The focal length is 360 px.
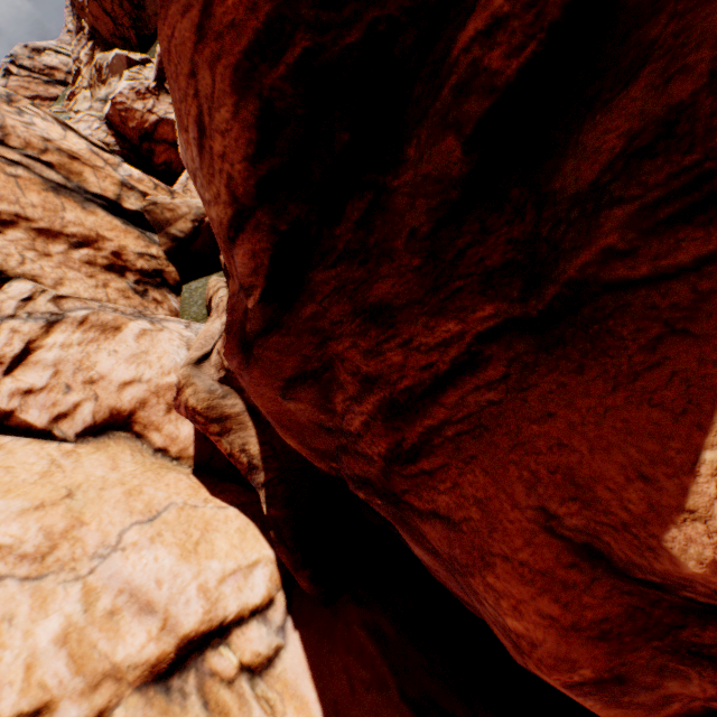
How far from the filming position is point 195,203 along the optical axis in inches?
750

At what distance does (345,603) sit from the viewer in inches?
265

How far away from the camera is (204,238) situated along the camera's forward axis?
18859 millimetres

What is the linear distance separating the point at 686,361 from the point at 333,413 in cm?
361

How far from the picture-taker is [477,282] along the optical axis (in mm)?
3043

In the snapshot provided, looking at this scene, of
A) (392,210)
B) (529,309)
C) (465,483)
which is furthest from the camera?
(392,210)

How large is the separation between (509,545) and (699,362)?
6.25 feet

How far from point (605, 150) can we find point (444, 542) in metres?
3.45

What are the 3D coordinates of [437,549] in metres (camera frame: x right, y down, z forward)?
(0.86, 2.07, 3.88)

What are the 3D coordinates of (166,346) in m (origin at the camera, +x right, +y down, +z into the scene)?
(-6.13, -0.38, 11.45)

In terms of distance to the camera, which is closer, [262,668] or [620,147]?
[620,147]

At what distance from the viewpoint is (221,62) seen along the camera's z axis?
2.97 meters

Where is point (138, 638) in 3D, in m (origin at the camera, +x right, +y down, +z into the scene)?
(-3.77, 4.78, 6.13)

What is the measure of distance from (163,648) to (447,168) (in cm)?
836

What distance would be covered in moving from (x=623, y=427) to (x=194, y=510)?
8561 millimetres

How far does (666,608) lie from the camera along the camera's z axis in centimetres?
239

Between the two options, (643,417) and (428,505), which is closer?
(643,417)

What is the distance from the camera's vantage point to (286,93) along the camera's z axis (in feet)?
10.3

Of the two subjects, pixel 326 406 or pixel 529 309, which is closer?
pixel 529 309

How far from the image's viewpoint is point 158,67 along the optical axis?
1129 inches

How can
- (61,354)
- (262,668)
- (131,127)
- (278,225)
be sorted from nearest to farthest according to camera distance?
(278,225) < (262,668) < (61,354) < (131,127)

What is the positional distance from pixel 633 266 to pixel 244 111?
332 cm

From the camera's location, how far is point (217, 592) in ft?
22.4
